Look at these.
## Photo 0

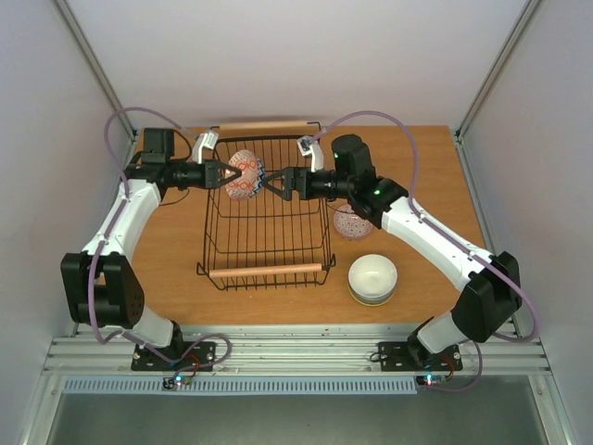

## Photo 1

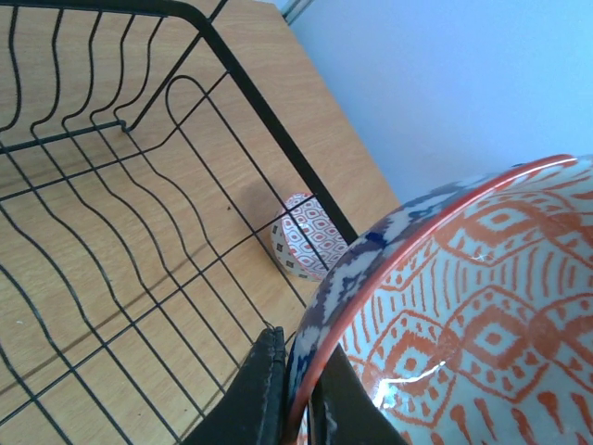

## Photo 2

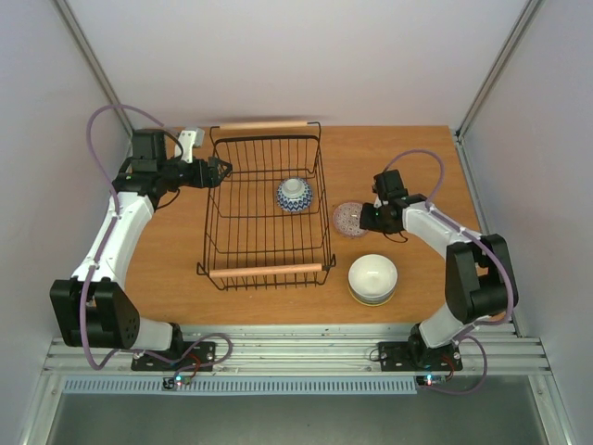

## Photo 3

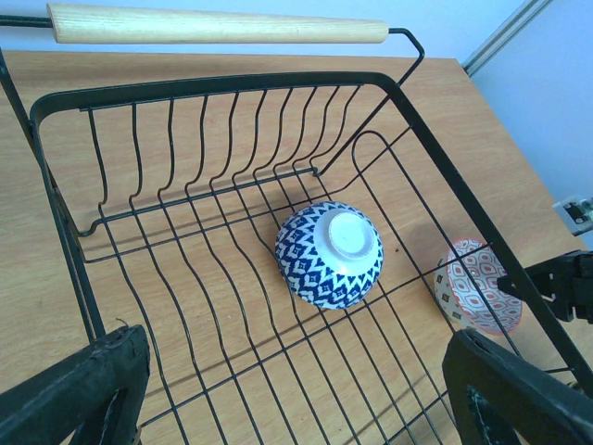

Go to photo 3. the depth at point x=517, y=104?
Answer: Estimated at 0.752 metres.
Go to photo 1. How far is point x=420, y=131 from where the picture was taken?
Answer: It's 0.762 metres away.
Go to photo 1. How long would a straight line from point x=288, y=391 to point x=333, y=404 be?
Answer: 0.014 metres or so.
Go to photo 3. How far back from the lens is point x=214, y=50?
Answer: I'd estimate 0.489 metres.
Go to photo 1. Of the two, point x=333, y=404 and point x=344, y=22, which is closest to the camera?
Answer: Point x=333, y=404 is in front.
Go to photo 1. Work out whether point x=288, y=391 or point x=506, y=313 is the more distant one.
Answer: That would be point x=506, y=313.
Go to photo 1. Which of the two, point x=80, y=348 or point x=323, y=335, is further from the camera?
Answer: Point x=80, y=348 is the farther one.
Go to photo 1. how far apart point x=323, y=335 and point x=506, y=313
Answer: My estimate is 0.086 metres.
